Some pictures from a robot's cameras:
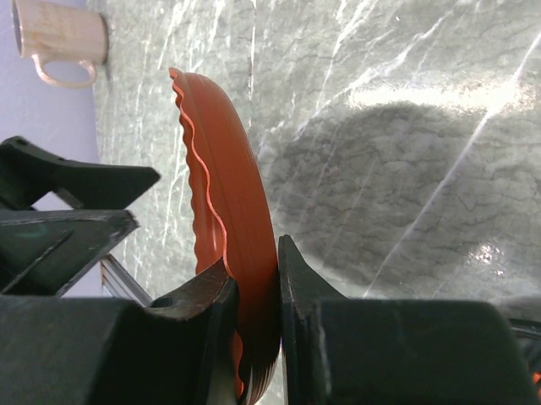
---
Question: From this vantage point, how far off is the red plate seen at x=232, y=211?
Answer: Approx. 9.9 cm.

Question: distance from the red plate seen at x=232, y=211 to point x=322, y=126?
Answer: Approx. 15.9 cm.

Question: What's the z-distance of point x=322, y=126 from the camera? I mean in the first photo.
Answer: Approx. 24.0 cm.

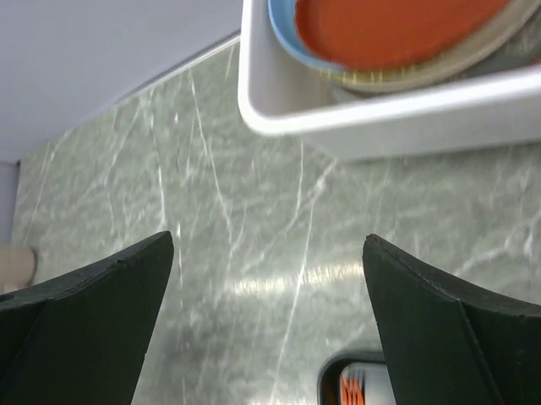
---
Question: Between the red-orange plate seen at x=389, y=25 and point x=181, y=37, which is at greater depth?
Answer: Point x=181, y=37.

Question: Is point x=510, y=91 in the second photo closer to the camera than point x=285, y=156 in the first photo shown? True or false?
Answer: True.

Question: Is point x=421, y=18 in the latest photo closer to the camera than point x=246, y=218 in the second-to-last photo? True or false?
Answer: False.

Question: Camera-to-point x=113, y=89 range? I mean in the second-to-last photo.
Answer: Approx. 55.7 cm.

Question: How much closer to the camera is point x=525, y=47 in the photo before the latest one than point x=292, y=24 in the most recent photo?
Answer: 14.9 cm.

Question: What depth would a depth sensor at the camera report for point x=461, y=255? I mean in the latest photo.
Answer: Approx. 32.4 cm.

